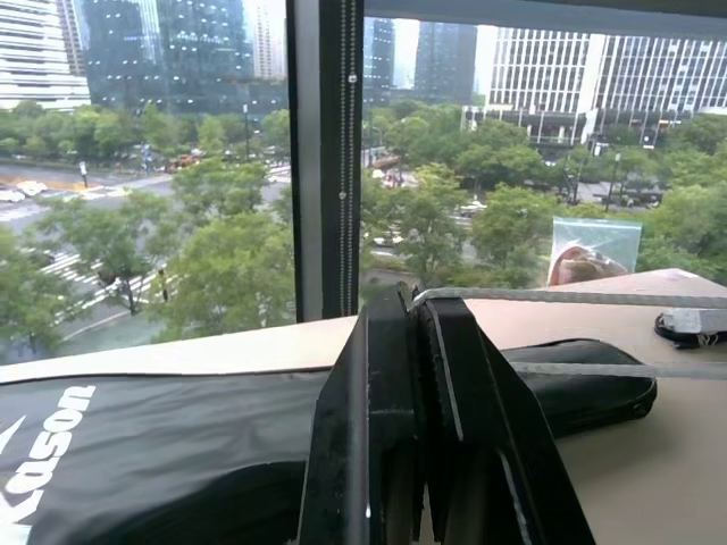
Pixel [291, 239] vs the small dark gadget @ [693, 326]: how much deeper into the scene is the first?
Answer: Approx. 470 millimetres
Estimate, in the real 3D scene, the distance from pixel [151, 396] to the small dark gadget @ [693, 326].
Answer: Approx. 520 millimetres
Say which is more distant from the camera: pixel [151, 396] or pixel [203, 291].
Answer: Pixel [203, 291]
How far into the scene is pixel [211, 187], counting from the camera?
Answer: Approx. 877 millimetres
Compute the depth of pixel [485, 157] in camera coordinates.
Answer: Approx. 1001 millimetres
